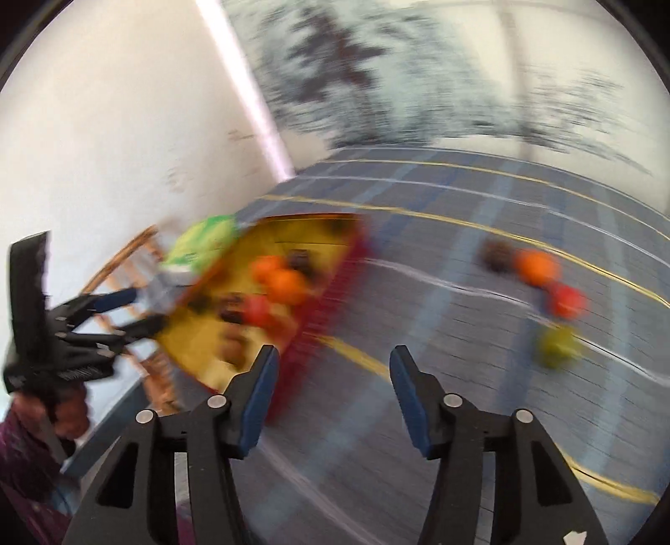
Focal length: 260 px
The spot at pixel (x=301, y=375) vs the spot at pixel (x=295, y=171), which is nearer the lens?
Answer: It's the spot at pixel (x=301, y=375).
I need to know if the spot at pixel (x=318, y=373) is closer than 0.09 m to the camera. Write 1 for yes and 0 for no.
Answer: 0
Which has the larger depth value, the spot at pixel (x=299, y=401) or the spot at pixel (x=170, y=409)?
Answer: The spot at pixel (x=170, y=409) is more distant.
